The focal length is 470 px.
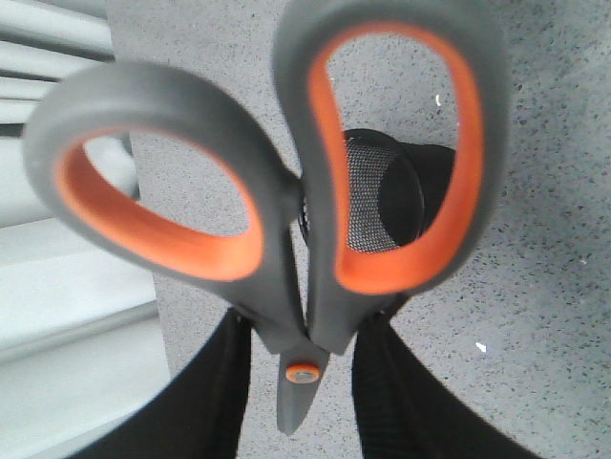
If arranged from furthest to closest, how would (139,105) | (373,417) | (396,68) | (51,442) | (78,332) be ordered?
(78,332), (51,442), (396,68), (373,417), (139,105)

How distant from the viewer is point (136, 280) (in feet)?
1.862

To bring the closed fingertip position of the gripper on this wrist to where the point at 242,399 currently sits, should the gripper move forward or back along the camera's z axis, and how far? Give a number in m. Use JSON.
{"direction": "back", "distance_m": 0.024}

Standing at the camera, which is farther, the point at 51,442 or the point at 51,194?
the point at 51,442

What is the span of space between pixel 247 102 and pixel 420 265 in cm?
39.2

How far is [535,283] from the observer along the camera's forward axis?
0.981 ft

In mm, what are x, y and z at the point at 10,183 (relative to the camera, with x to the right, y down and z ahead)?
(-325, -30, 523)

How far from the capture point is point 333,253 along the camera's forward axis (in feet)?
0.301

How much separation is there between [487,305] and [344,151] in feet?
0.912

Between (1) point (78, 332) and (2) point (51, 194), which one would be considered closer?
(2) point (51, 194)

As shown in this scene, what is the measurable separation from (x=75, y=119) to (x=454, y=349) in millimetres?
322

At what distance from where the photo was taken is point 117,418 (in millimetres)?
510

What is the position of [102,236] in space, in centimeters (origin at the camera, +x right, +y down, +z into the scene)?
(-3.6, 0.5, 8.3)

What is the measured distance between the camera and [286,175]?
7.7 centimetres

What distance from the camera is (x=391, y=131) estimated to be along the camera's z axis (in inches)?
14.16

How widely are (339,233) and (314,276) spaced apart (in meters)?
0.016

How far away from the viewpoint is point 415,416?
0.071m

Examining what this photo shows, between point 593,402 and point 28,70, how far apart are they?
636mm

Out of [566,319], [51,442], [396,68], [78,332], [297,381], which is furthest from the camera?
[78,332]

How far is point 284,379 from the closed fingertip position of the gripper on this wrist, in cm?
1.2

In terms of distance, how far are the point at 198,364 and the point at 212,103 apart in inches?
1.86

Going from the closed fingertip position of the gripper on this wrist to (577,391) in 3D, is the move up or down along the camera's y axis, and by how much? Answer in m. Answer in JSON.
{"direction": "down", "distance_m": 0.076}

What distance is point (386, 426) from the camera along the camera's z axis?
0.081 metres

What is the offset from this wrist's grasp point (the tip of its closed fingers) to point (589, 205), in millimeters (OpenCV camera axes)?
(166, -36, 162)

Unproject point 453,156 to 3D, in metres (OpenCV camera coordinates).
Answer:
(0.099, -0.036, 0.318)

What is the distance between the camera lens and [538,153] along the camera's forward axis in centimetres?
29.5

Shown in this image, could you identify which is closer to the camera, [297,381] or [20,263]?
[297,381]
